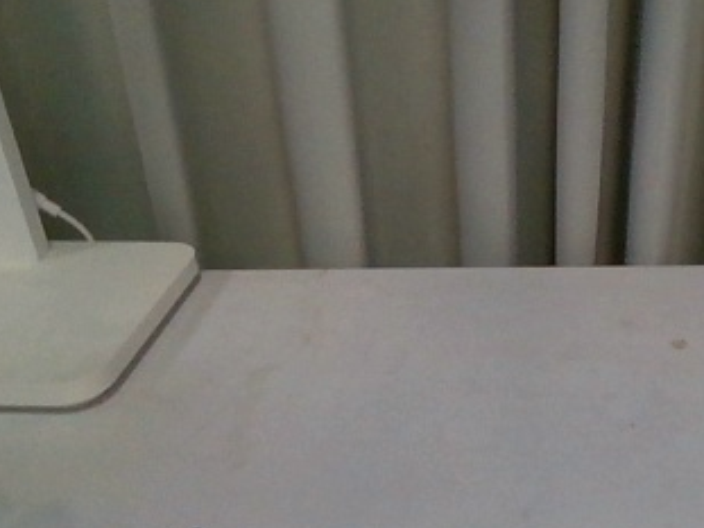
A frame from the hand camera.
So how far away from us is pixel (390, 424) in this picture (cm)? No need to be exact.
Roughly 44 centimetres.

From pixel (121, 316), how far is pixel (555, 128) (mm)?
Best guess: 296 millimetres.

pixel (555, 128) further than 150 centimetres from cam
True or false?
False

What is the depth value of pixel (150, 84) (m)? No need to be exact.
0.60 metres from the camera.

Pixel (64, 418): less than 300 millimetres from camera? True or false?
False

